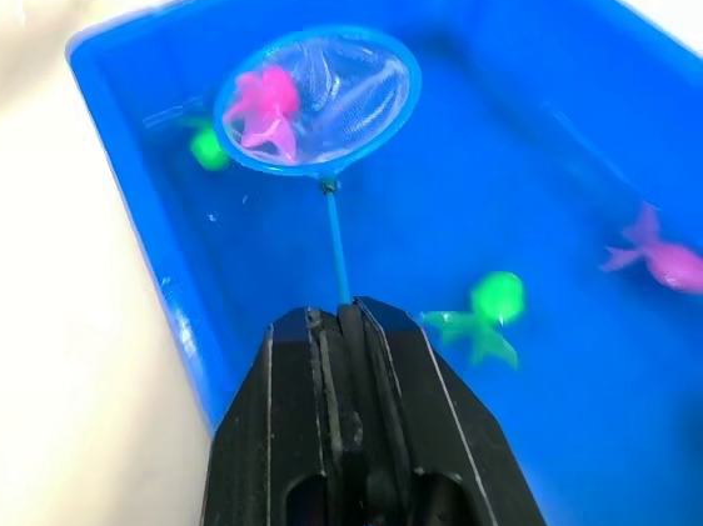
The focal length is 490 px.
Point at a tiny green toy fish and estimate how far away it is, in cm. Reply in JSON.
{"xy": [498, 296], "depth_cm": 18.2}
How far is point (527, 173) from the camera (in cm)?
22.2
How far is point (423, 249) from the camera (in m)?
0.204
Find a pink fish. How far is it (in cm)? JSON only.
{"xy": [268, 103], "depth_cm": 18.0}
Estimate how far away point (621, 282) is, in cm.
18.9
